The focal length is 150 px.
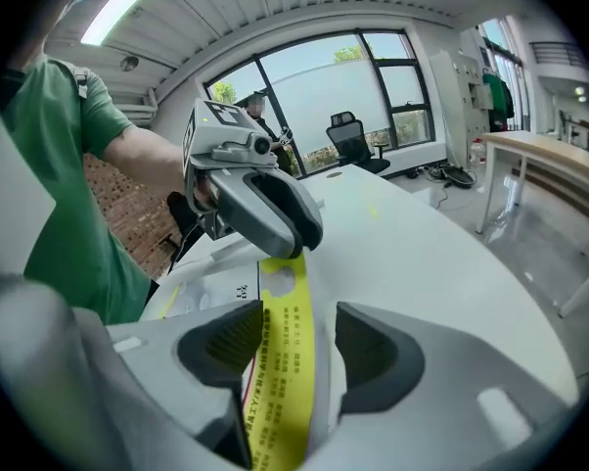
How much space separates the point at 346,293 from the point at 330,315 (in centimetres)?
2.8

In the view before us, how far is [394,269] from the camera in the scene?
13.2 cm

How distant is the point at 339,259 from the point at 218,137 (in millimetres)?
187

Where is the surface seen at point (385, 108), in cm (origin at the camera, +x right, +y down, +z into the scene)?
(147.7, -205.3, 166.4)

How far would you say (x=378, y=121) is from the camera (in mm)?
1827

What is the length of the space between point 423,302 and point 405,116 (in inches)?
125.03

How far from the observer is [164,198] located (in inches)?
72.80

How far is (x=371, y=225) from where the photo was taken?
19.9cm

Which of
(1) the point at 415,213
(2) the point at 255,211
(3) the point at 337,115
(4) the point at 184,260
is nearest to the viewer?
(2) the point at 255,211

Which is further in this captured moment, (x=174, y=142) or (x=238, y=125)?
(x=174, y=142)

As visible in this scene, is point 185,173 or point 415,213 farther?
point 415,213

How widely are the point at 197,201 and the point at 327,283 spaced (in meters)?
0.17

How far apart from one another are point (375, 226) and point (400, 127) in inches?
117.41

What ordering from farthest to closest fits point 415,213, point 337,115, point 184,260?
point 337,115
point 184,260
point 415,213

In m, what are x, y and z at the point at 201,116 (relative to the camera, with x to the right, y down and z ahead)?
(-0.091, -0.113, 0.103)

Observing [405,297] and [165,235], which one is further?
[165,235]

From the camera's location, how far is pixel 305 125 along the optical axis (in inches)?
77.55

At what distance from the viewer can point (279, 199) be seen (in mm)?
157

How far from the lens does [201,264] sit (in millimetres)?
308

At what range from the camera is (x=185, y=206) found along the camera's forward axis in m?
1.73

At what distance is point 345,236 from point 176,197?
2276 millimetres

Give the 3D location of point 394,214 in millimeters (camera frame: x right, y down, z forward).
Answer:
(152, -30, 196)

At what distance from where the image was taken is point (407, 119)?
1723 millimetres
